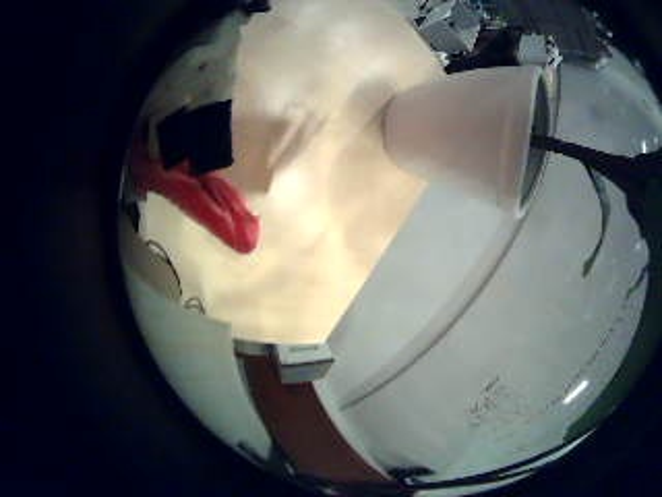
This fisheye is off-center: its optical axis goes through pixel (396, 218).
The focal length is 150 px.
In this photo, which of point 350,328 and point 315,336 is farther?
point 350,328

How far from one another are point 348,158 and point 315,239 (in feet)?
0.474

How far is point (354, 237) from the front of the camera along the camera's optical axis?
0.955ft

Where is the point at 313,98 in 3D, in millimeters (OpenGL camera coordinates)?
(-111, 160, -156)

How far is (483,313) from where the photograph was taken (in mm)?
520

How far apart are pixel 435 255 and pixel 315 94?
739 mm

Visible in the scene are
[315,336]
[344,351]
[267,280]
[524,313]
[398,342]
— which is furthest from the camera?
[344,351]

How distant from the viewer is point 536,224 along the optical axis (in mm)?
497

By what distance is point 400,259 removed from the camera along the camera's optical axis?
85.3 cm

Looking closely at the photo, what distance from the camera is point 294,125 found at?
0.160 meters

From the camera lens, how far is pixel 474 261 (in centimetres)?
61.5

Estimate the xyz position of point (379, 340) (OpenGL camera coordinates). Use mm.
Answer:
(-101, -705, -751)

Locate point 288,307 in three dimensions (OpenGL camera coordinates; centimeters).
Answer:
(-23.1, -18.9, -25.9)

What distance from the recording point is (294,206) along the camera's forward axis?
20.4 centimetres

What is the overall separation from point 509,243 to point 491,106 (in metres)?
0.628

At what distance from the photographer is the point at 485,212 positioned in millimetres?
650

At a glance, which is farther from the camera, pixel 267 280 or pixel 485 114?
pixel 267 280

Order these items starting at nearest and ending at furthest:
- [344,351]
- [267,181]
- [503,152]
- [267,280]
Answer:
[503,152]
[267,181]
[267,280]
[344,351]

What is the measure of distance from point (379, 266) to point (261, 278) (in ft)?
2.488

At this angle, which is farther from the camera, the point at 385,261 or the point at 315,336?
the point at 385,261

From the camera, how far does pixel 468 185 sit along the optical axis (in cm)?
15.5

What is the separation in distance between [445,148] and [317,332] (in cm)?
51.1

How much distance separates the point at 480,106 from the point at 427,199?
773 mm
